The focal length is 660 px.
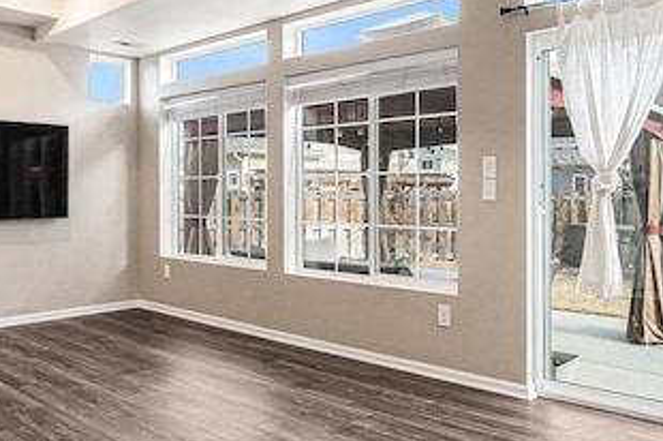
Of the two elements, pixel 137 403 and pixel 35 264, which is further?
pixel 35 264

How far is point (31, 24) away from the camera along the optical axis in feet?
19.2

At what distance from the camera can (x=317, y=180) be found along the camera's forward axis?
5352mm

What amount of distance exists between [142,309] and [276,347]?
2.18 metres

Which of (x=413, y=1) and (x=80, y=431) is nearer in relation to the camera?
(x=80, y=431)

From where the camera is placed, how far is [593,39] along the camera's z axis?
12.0 feet

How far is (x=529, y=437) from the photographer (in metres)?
3.44

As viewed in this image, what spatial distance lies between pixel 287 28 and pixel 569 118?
2502 millimetres

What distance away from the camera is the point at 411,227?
15.6 feet

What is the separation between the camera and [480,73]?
418 cm

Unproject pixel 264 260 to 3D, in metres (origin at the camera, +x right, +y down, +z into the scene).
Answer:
(-0.61, 0.34, 5.83)

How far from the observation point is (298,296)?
5.34 metres

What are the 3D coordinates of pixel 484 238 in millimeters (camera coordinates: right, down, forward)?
(950, 104, 4231)

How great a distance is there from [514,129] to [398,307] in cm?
146

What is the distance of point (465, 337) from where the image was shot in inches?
171

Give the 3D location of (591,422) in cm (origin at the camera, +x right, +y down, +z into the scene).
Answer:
(137, 106, 369)

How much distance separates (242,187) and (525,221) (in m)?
2.85

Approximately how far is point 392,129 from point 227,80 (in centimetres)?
183

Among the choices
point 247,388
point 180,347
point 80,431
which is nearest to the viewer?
point 80,431

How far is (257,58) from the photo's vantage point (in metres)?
5.91

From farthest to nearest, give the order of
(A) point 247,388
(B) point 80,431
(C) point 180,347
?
(C) point 180,347, (A) point 247,388, (B) point 80,431

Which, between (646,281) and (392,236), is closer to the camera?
(646,281)

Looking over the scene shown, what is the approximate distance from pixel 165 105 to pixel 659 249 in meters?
4.74
